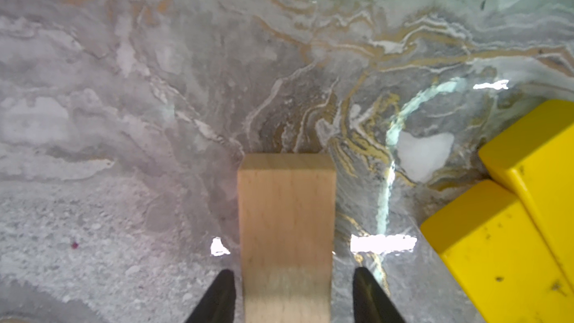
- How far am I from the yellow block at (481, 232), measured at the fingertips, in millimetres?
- Looks like 63 mm.
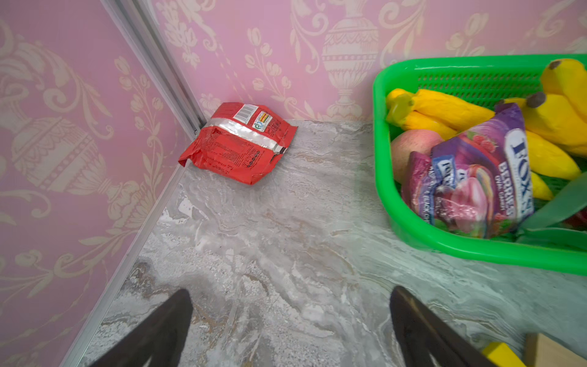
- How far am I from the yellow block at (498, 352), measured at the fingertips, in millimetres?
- Looks like 218 mm.
